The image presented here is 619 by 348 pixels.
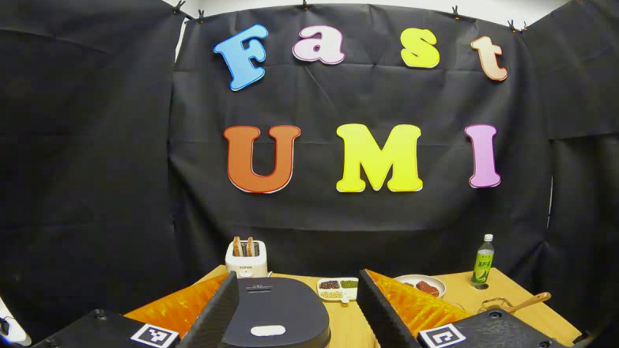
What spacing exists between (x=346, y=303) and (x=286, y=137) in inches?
28.42

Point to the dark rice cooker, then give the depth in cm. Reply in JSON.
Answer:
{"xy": [273, 325], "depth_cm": 32.4}

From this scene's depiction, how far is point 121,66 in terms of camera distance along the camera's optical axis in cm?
71.1

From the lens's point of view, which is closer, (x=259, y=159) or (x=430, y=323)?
(x=430, y=323)

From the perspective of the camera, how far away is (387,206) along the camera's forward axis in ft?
3.11

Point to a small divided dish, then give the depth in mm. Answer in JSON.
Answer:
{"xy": [337, 288], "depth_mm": 761}

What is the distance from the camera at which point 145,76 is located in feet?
2.73

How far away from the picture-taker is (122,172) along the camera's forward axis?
2.549ft

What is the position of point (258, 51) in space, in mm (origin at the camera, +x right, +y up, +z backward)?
(-233, 624, -1000)

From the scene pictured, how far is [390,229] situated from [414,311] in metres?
0.91

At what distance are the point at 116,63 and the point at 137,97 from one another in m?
0.20

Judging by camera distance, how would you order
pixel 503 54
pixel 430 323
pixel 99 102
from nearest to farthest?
pixel 430 323 < pixel 99 102 < pixel 503 54

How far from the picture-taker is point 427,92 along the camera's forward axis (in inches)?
37.28

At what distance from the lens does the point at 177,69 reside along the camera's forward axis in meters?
0.99

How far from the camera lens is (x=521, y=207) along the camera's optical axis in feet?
2.77

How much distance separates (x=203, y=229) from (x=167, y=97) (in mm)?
694

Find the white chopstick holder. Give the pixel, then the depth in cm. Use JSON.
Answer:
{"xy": [247, 259], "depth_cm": 67.7}

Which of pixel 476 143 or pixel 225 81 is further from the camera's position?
pixel 225 81

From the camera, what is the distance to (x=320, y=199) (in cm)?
97.1

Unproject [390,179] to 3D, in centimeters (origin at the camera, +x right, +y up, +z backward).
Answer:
(32.0, -2.5, -95.5)
